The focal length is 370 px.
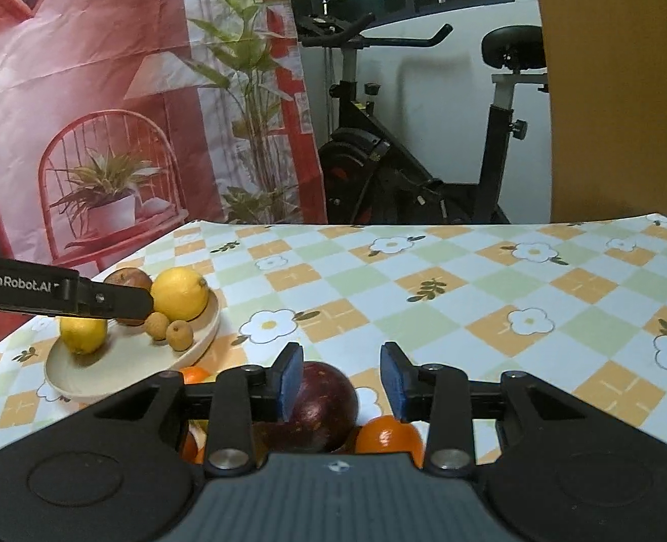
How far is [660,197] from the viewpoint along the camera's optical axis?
0.401 m

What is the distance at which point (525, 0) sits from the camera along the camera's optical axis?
83.2 cm

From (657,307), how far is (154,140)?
1095mm

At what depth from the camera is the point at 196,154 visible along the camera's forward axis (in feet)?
3.294

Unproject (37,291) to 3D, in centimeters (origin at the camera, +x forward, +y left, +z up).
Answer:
(11.6, 11.8, -1.0)

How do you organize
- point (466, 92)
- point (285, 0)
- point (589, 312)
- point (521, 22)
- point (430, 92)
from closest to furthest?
1. point (589, 312)
2. point (521, 22)
3. point (285, 0)
4. point (466, 92)
5. point (430, 92)

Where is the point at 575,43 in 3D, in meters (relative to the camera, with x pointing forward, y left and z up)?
(0.404, -0.364, 0.339)

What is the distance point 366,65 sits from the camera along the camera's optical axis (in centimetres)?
141.0

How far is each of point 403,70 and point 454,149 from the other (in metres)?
0.372

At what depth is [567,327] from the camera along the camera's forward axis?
26.0 centimetres

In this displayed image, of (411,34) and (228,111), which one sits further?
(411,34)

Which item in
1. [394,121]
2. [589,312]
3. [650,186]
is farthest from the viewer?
[394,121]

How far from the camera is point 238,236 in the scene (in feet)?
1.974

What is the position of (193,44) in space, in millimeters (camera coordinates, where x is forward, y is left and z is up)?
(887, 406, 645)

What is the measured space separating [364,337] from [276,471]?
255 mm

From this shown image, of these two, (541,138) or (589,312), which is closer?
(589,312)

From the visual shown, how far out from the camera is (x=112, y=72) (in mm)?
766

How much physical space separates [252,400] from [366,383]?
0.585ft

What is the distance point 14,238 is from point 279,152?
0.849m

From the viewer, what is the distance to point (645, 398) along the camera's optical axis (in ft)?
0.565

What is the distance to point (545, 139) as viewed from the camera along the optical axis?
1009 mm

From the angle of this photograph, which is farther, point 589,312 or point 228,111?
point 228,111

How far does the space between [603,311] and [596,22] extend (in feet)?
1.434
